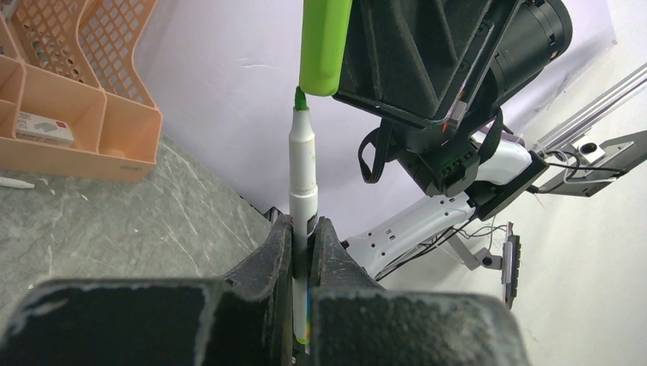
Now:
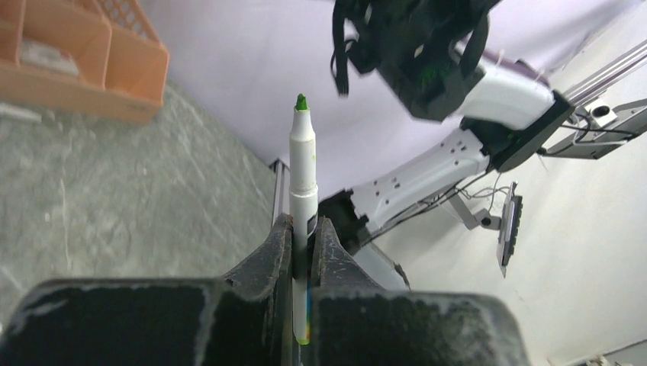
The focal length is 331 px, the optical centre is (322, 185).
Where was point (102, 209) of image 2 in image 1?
[89, 274]
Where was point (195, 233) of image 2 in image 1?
hidden
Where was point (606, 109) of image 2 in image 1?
[594, 146]
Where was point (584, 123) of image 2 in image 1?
[573, 160]
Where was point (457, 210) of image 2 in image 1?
[456, 251]
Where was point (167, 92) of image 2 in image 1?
[162, 149]
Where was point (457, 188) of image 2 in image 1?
[454, 228]
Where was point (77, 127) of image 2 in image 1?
[69, 192]
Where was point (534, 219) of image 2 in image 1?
[538, 255]
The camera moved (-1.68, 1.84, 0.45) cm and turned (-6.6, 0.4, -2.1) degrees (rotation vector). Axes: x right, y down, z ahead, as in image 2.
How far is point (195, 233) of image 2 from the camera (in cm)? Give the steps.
In image 1: hidden, so can't triangulate
Depth by eye ≈ 41.2 cm
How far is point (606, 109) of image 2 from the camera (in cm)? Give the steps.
In image 1: (594, 146)
Lens distortion: small
With the camera's turn undone = (594, 146) rotated by (6.6, -0.4, 2.1) degrees = (597, 117)
Parallax in x = 597 − 606 = -9 px, too small to triangulate
Depth by eye ≈ 69.1 cm
